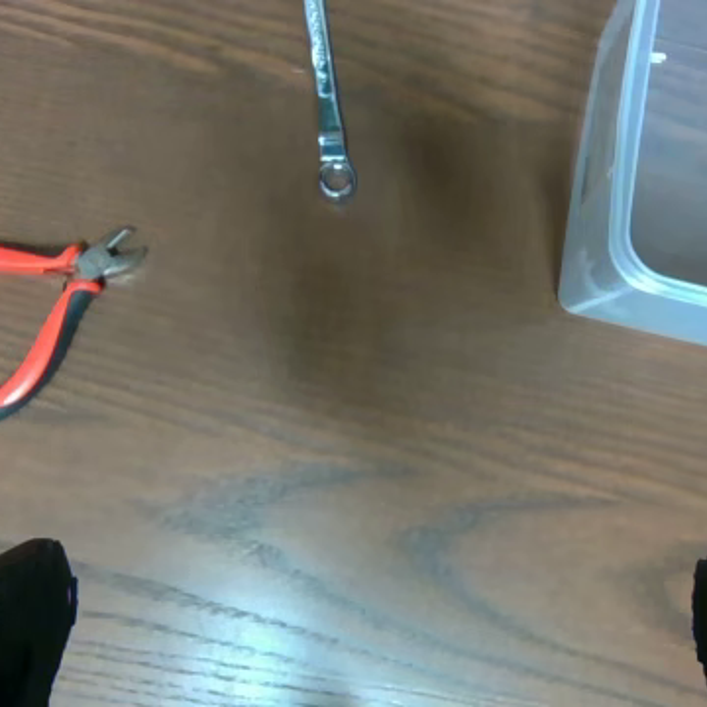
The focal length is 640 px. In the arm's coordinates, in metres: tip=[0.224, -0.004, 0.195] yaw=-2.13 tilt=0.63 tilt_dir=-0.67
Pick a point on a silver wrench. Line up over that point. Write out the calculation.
Silver wrench: pixel (334, 160)
Going straight down, the gripper lands at: (346, 500)
Error right in the image ≈ -0.009 m
Error up in the image ≈ 0.165 m
Image right, in the arm's axes = (cos(yaw), sin(yaw)) = (cos(-2.13), sin(-2.13)) = (-0.531, -0.848)
Image up, in the arm's axes = (-sin(yaw), cos(yaw)) = (0.848, -0.531)
Move = error right * image right + error up * image up = -0.009 * (-0.531, -0.848) + 0.165 * (0.848, -0.531) = (0.145, -0.080) m
New position = tip + move = (0.224, -0.004) + (0.145, -0.080) = (0.369, -0.084) m
Length of the move = sqrt(0.145^2 + (-0.080)^2) = 0.166 m
Lined up already (within 0.02 m)? 0.166 >= 0.02, so no
